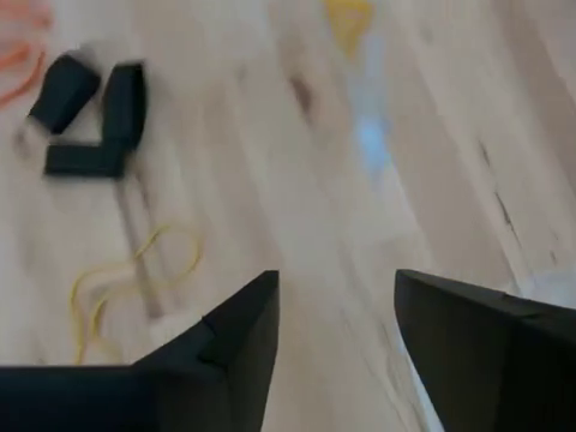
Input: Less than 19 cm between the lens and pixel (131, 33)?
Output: no
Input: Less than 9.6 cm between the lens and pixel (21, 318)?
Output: no
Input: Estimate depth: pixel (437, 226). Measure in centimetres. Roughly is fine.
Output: 24 cm
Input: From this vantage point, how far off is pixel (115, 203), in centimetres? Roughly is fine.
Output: 25 cm
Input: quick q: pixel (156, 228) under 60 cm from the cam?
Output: yes
